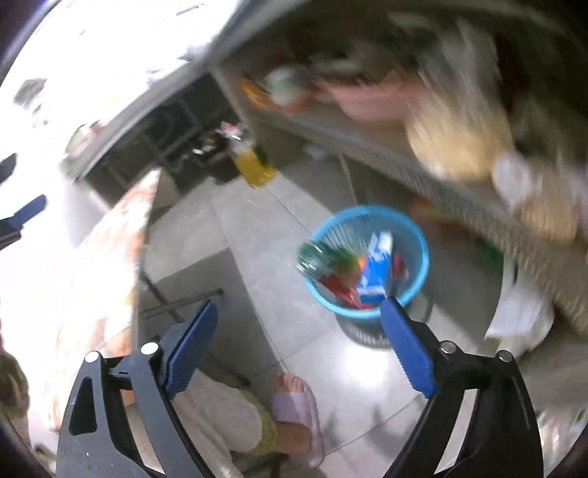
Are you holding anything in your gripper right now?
No, my gripper is empty.

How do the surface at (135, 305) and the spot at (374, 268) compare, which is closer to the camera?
The surface at (135, 305)

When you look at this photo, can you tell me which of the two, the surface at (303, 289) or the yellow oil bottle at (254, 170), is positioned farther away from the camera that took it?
The yellow oil bottle at (254, 170)

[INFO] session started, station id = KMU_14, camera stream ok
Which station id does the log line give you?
KMU_14

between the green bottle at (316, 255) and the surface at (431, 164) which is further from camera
The green bottle at (316, 255)

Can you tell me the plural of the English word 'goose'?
Geese

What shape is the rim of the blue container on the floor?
Round

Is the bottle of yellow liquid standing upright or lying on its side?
Standing upright

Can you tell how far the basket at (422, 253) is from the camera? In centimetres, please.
Around 39.5 centimeters

